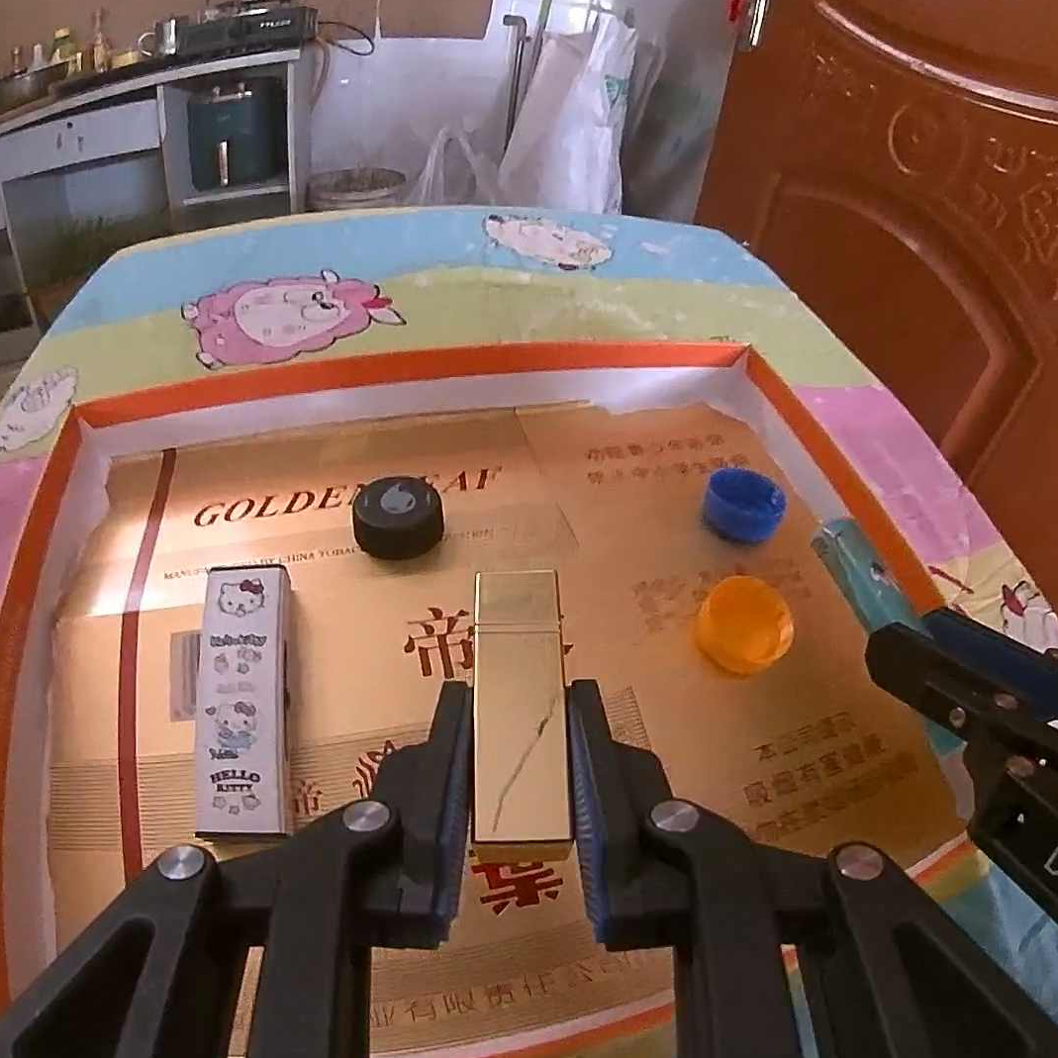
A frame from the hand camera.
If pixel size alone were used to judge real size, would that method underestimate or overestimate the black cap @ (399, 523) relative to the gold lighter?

Underestimate.

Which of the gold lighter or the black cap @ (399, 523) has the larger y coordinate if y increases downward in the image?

The gold lighter.

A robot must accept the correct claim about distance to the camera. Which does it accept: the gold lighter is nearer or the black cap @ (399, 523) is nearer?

The gold lighter is nearer.

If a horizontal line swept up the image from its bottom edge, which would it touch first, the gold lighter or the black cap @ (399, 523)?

The gold lighter.

